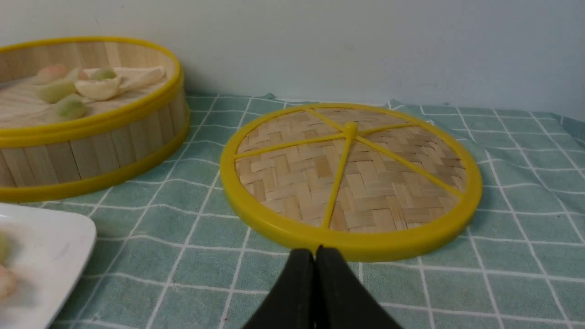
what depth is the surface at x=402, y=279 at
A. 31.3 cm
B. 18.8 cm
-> A. 31.3 cm
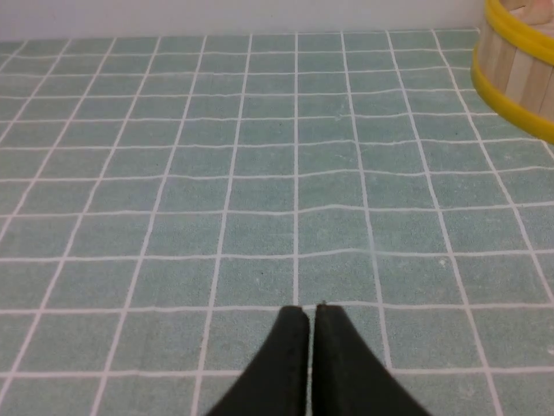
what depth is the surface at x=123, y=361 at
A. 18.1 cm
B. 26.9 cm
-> B. 26.9 cm
